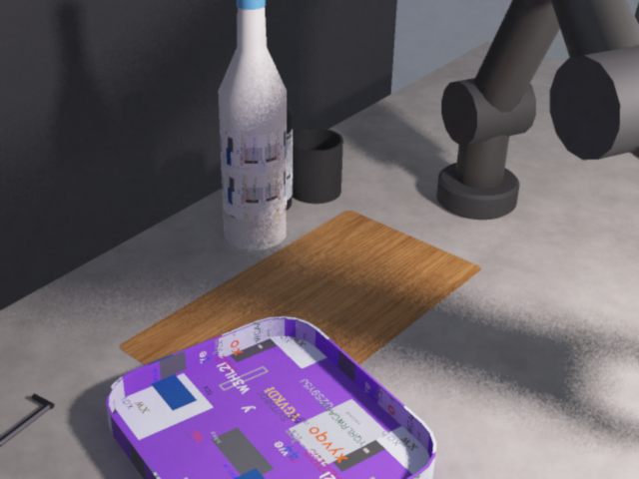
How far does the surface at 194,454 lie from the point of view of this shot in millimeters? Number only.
806
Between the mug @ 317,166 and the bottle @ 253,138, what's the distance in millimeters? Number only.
162
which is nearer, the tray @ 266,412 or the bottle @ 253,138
tray
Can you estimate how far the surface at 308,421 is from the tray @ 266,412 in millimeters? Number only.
41
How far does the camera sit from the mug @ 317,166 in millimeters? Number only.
1162
